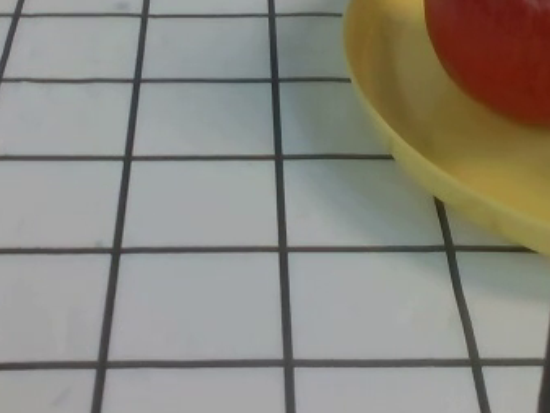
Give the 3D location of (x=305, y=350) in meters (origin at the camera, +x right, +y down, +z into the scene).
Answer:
(0.008, 0.037, 0.259)

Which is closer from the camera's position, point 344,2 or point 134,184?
point 134,184

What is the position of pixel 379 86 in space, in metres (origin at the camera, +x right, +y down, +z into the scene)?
(0.035, -0.040, 0.326)

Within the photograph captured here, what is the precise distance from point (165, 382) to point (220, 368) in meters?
0.015

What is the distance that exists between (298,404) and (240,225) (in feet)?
0.207

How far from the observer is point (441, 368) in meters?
0.255

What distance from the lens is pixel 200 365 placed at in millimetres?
255

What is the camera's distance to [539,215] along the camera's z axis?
290mm

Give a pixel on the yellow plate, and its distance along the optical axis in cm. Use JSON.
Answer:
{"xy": [516, 194], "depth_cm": 29.7}

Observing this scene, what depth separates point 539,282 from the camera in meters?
0.276

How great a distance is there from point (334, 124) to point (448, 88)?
0.137ft

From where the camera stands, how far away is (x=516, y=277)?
277 mm

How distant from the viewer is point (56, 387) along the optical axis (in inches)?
9.83

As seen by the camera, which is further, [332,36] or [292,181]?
[332,36]

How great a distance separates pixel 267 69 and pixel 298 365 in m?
0.126

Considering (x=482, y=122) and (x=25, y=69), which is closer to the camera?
(x=482, y=122)

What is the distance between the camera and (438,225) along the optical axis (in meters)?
0.291

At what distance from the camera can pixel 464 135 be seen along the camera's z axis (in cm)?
31.4
